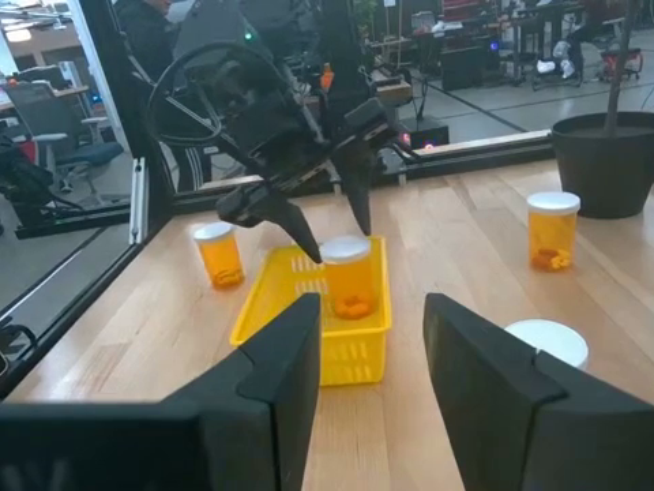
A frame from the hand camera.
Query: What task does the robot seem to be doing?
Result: Sorting pill bottles into a basket.
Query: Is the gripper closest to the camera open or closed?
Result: Open.
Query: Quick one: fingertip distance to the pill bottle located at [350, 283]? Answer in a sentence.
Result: The gap between the jaw tips and the pill bottle located at [350, 283] is about 28.0 cm.
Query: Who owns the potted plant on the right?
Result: Can't tell from the photo.
